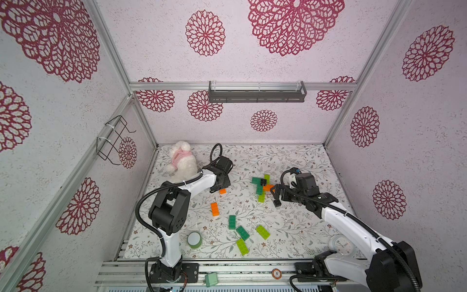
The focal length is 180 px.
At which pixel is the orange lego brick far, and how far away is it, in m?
(267, 188), 0.977 m
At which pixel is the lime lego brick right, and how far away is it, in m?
(267, 177), 1.035 m
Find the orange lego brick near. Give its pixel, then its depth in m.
(214, 206), 0.937 m
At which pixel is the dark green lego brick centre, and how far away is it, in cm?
(257, 181), 101.1 cm
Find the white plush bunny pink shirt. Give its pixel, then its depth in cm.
(183, 166), 103.3 cm
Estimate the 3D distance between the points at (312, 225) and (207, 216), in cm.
52.6
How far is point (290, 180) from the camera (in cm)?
77.3
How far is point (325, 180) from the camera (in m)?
1.061
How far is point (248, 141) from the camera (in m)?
1.270
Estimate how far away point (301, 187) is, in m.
0.670
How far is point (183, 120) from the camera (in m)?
1.133
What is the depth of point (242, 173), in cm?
109.0
